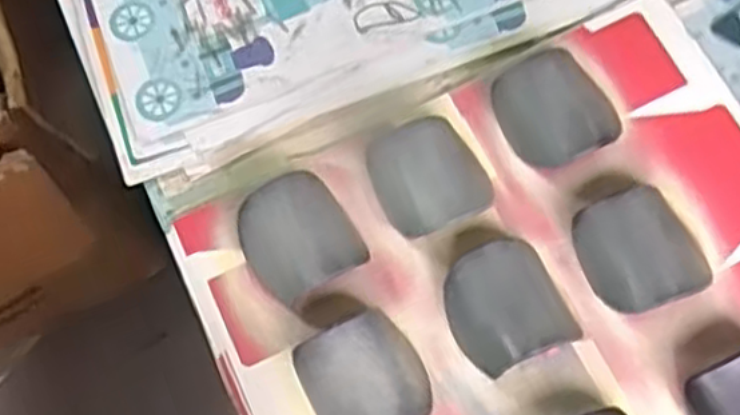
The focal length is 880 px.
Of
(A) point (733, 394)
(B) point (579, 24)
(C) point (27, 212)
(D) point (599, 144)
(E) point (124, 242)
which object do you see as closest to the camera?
(A) point (733, 394)

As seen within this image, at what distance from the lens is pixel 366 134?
2.471 ft

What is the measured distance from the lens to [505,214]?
2.354 feet

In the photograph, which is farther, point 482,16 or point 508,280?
point 482,16

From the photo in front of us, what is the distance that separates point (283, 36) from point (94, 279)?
2.799ft

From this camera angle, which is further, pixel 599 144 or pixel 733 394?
pixel 599 144

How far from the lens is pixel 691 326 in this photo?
0.670 m

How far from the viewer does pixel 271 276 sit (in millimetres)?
679

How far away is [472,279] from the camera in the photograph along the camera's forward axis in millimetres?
660

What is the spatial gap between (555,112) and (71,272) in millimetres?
1019

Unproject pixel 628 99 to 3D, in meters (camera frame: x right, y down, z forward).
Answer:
(0.220, -0.092, 0.745)

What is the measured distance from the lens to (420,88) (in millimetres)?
757

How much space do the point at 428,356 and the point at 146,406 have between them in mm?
998

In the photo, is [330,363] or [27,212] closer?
[330,363]

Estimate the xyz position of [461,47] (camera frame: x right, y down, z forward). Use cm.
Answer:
(8.1, -14.1, 76.9)

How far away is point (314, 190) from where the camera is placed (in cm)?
68.3

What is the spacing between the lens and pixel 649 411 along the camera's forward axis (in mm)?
663

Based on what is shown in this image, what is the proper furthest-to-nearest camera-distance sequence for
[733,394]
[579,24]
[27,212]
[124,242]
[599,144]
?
[124,242], [27,212], [579,24], [599,144], [733,394]

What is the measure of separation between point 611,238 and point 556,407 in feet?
0.441

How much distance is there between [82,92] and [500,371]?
0.790 meters

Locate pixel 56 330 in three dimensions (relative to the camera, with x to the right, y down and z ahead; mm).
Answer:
(-537, 210, 1510)

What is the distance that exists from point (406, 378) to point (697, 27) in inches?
15.86

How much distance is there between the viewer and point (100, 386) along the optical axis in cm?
153.7
